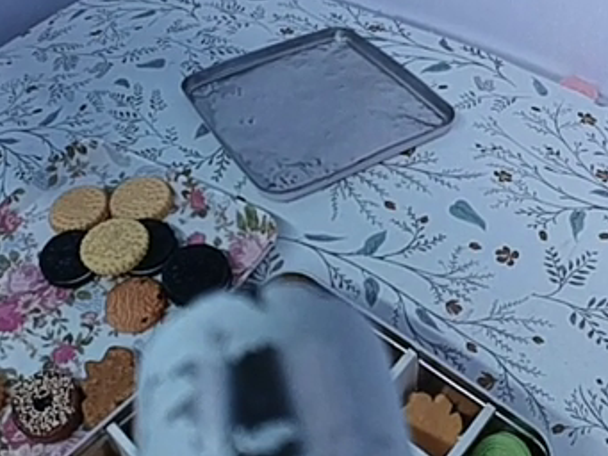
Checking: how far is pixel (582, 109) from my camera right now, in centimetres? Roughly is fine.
52cm

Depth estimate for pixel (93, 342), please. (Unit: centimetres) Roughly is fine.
37cm

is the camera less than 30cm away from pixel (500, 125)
no

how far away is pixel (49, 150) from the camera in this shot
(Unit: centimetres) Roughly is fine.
51cm

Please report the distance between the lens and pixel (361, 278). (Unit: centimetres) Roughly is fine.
40cm

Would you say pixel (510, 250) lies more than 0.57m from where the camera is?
no

